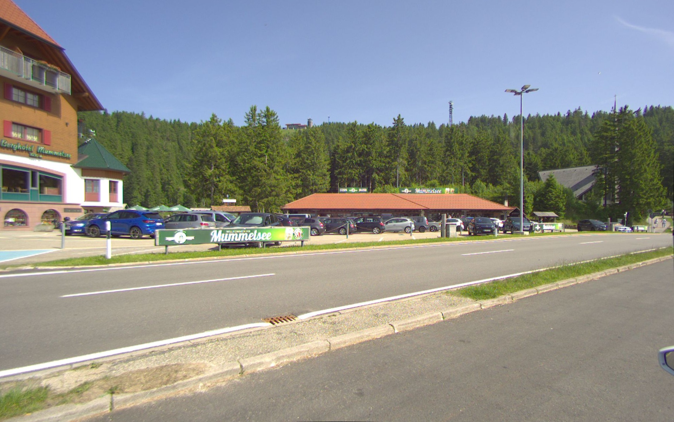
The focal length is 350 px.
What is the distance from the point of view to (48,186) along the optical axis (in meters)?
31.8

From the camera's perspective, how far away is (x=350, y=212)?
60.8 m

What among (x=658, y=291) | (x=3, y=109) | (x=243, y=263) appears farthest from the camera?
(x=3, y=109)

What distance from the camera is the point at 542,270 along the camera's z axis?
325 inches

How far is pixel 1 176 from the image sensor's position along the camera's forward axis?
32.3m

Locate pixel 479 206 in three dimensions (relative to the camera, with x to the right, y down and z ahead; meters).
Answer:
(24.64, -1.20, 60.99)

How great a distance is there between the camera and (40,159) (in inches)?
1202

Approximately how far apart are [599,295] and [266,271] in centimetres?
692

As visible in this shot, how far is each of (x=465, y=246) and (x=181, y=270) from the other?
38.6ft

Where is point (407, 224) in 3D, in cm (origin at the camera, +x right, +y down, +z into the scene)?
(644, 100, 3295)

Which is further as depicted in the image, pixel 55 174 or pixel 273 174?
pixel 273 174

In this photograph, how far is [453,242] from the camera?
17.3 metres

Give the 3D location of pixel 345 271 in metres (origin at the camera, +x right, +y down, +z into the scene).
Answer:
(0.16, 1.38, 8.60)

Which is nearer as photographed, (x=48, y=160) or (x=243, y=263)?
(x=243, y=263)

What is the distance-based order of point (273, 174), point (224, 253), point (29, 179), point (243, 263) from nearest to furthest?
point (243, 263)
point (224, 253)
point (29, 179)
point (273, 174)

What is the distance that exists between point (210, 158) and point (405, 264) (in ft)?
189

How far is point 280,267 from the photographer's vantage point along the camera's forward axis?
9.07m

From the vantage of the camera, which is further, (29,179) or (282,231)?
(29,179)

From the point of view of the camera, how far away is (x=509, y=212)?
6339cm

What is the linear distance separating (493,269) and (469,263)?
1138mm

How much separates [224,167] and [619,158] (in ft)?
246

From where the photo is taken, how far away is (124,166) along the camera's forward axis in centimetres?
3715

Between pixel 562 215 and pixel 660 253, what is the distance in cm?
6097
